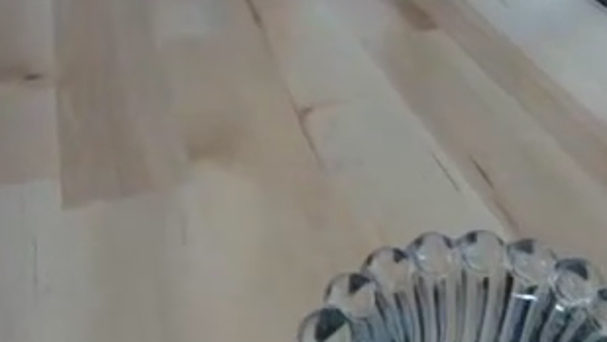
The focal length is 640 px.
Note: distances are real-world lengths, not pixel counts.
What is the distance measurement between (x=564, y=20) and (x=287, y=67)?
0.15 metres

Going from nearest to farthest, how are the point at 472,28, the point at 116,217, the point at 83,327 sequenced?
the point at 83,327 < the point at 116,217 < the point at 472,28

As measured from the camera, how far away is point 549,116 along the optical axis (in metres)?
0.25

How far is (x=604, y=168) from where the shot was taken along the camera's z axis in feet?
0.74

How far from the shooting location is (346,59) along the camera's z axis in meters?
0.29

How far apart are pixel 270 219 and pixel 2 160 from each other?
10.4cm

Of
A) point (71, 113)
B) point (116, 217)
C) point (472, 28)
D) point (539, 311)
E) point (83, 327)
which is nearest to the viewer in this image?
point (539, 311)

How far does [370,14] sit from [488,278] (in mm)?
264

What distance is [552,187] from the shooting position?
21.9 cm

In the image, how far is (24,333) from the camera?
0.18 m

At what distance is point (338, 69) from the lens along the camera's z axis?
0.949 feet

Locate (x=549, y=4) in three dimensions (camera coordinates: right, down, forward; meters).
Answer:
(0.132, -0.089, 0.334)

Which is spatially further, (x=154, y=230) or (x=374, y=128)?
(x=374, y=128)

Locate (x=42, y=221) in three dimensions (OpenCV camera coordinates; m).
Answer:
(-0.084, 0.017, 0.219)

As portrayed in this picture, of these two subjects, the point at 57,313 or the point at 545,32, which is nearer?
the point at 57,313

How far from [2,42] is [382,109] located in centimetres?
18.2

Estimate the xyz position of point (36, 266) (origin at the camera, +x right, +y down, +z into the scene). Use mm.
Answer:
(-80, 29, 203)

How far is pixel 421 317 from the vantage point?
0.09 metres

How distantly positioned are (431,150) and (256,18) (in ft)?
0.44

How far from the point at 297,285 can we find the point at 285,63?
13.2 centimetres

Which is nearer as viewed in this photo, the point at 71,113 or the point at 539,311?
the point at 539,311

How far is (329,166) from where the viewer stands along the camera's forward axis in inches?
9.24

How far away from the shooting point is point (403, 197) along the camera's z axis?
22.0 centimetres
